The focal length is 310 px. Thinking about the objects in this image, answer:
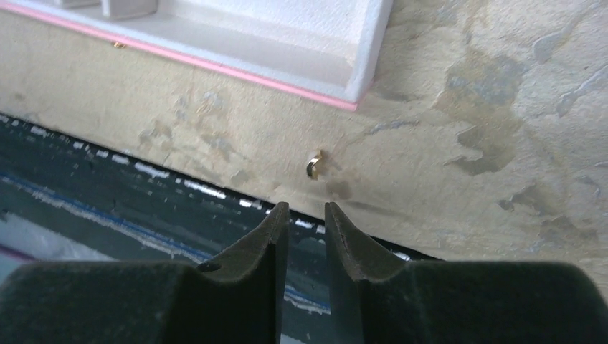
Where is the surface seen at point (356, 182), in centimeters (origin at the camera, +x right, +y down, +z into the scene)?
(2.2, 0.3, 15.0)

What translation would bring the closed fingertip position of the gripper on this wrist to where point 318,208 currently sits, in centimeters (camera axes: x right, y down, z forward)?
(0.6, 0.1, 1.7)

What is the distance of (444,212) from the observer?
0.464ft

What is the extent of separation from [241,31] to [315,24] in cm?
3.1

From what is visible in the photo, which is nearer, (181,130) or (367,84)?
(367,84)

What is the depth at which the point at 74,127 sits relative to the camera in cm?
20.3

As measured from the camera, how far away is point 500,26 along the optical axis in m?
0.099

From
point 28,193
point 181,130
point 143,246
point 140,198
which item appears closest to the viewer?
point 181,130

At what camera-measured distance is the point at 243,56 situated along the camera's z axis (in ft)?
0.351

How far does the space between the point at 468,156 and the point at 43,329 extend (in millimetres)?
133

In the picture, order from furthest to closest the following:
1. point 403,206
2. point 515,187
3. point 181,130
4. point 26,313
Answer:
point 181,130 → point 403,206 → point 515,187 → point 26,313

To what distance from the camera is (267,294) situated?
0.269 ft

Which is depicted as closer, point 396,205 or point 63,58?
point 396,205

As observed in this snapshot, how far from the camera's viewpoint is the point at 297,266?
0.625 feet

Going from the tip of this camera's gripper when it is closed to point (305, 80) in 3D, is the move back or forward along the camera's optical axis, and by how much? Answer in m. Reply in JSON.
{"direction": "back", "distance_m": 0.049}

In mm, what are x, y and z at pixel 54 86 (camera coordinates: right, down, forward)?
(-156, -56, 188)

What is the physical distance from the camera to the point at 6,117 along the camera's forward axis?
8.72 inches

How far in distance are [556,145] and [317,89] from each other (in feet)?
0.292

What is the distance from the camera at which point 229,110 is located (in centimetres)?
15.3

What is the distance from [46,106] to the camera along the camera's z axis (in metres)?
0.201

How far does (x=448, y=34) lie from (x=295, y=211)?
111mm

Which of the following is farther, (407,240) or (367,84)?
(407,240)

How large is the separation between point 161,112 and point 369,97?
0.114 metres

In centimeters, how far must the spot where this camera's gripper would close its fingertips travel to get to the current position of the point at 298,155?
2.6

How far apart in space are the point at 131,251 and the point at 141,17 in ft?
0.617

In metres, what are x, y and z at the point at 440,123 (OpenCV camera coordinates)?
(0.051, -0.021, 0.122)

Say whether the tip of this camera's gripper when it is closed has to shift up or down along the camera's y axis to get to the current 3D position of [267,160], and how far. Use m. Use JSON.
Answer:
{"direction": "up", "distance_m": 0.024}
